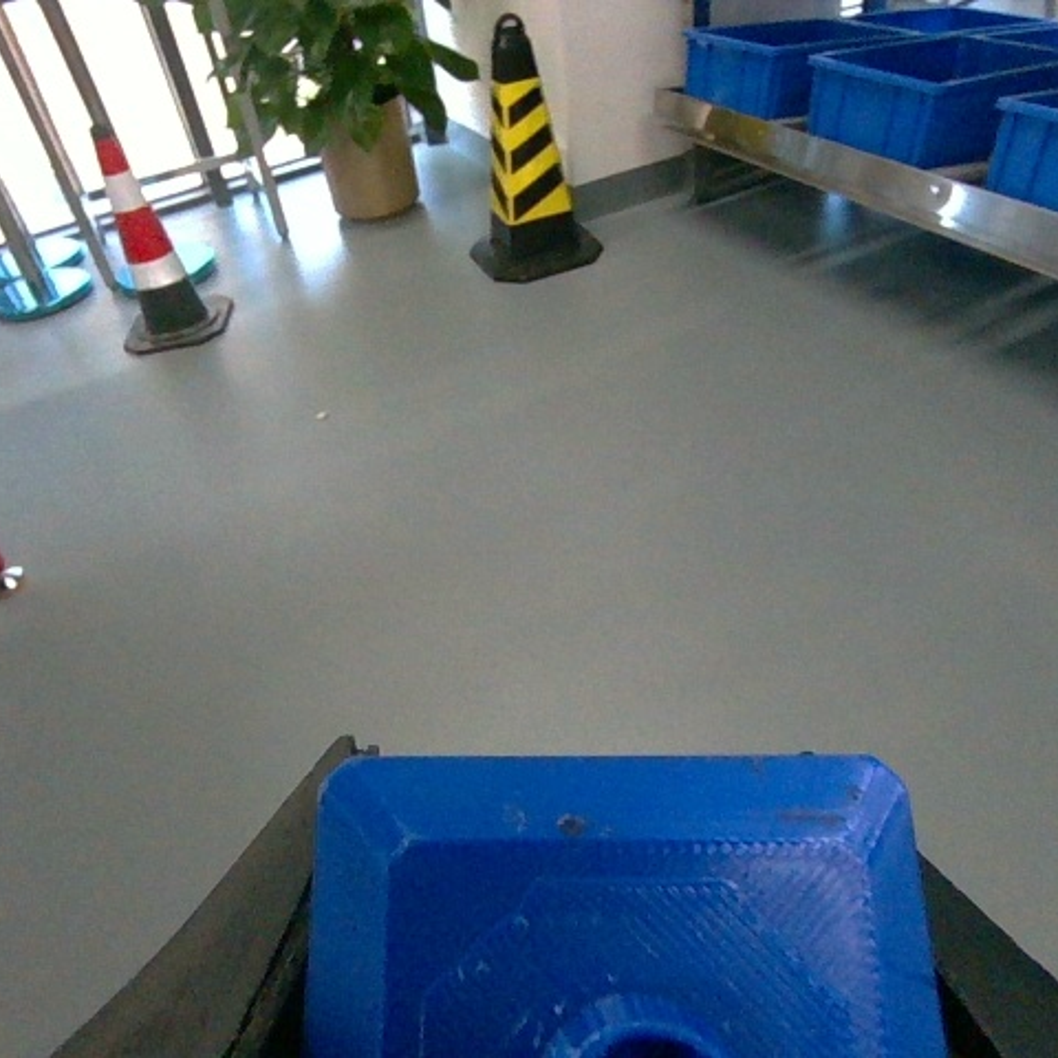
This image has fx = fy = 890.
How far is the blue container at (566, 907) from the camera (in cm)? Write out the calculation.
Actual span ≈ 4.5 cm
Edges: (314, 907), (922, 907)
Apparent span = 922 - 314 = 608 px
Depth = focal length · actual span / apparent span = 890 · 4.5 / 608 = 6.6 cm
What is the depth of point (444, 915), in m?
0.06
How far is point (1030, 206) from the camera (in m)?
1.59
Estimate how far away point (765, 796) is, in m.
0.07
